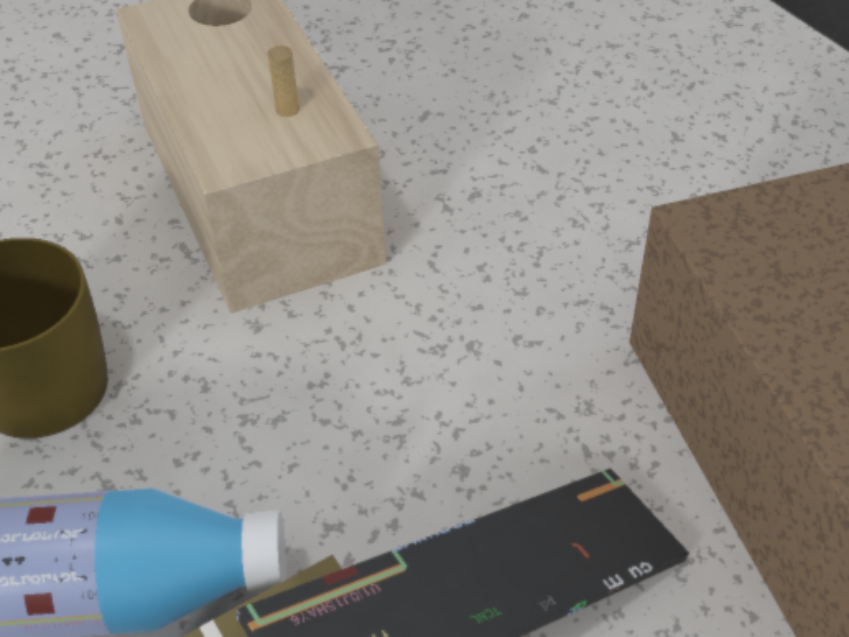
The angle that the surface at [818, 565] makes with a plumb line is 0°.
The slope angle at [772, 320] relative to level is 0°.
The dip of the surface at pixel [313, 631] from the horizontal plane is 16°.
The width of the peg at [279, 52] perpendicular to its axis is 1 cm.
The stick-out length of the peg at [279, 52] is 3 cm.
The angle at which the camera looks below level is 47°.
